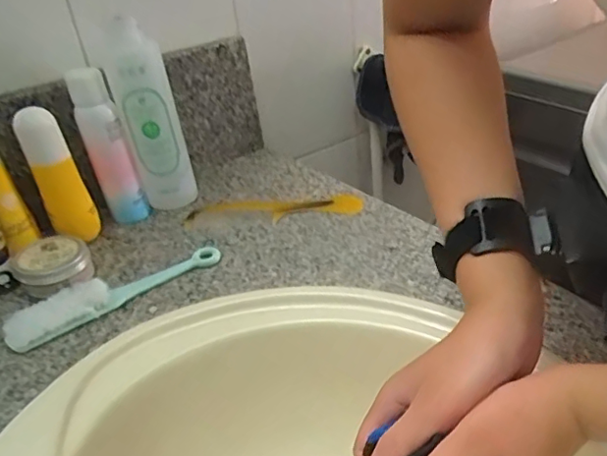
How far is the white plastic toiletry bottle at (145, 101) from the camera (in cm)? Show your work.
Opposite edges: (119, 16), (176, 210)
Actual span ≈ 23.2 cm
Span in the image = √((176 - 119)² + (210 - 16)²) = 202 px
Focal length ≈ 550 px
Depth = focal length × actual span / span in the image = 550 × 23.2 / 202 = 63.2 cm
